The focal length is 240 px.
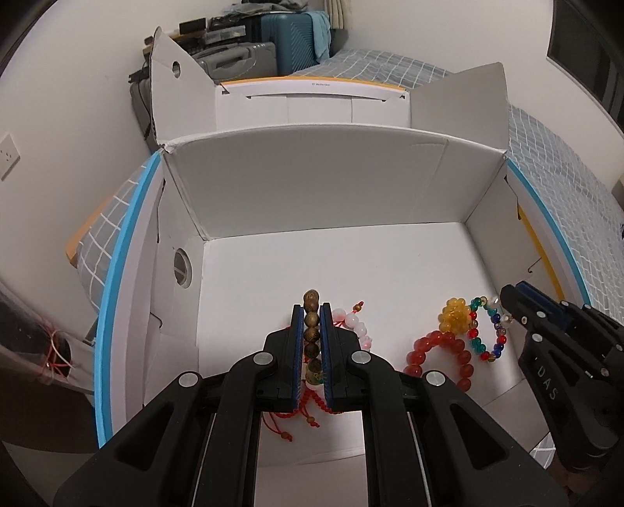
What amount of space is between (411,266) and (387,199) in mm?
74

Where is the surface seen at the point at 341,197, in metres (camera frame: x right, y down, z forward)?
(0.028, -0.055, 0.220)

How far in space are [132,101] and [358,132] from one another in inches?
29.88

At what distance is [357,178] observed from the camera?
0.202 m

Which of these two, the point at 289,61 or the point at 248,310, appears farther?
the point at 289,61

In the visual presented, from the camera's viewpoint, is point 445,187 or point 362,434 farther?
point 445,187

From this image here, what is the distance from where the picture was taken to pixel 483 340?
0.191m

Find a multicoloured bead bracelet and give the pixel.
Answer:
[487, 332]

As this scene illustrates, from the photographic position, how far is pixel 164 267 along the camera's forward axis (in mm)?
149

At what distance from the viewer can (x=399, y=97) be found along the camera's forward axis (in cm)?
34.7

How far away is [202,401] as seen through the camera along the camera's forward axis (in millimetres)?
62

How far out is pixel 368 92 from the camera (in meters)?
0.338

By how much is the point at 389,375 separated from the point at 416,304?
0.538 feet

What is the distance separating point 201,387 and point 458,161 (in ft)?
0.848

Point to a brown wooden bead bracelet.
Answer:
(312,319)

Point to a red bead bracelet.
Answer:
(441, 351)

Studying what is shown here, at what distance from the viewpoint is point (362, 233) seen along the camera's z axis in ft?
0.835

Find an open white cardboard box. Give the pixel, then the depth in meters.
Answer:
(327,183), 0.203 meters

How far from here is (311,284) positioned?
0.725 feet

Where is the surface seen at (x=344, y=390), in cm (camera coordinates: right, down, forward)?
(1.1, 4.3, 6.8)

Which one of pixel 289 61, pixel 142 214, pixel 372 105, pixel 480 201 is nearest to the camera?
pixel 142 214
